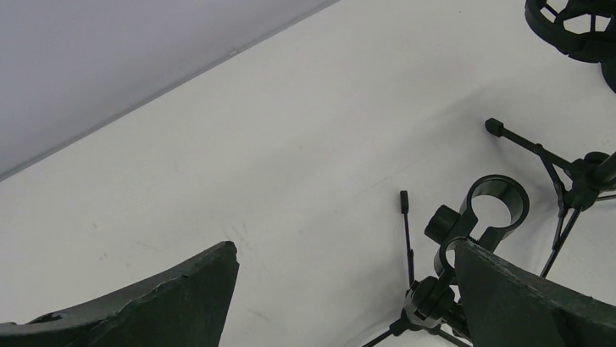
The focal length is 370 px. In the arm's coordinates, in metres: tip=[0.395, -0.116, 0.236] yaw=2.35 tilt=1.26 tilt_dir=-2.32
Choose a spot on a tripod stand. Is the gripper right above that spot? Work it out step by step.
Tripod stand: at (594, 171)
Spot straight below the gripper: (378, 309)
Offset right in the picture ≈ 0.179 m
Offset up in the picture ≈ 0.096 m
Picture right, in the arm's axes = (cos(yaw), sin(yaw)) = (cos(2.35), sin(2.35)) = (-0.703, 0.711)
Picture up, in the arm's axes = (-sin(yaw), cos(yaw)) = (-0.711, -0.703)
Move = offset right · picture right + offset up · picture up = 0.179 · (-0.703, 0.711) + 0.096 · (-0.711, -0.703) = (-0.194, 0.060) m
Target = tip + move = (0.395, -0.116) + (-0.194, 0.060) = (0.201, -0.056) m
Length of the move = √((-0.194)² + 0.060²) = 0.203 m
Lined up (within 0.02 m)? 0.203 ≥ 0.02, so no
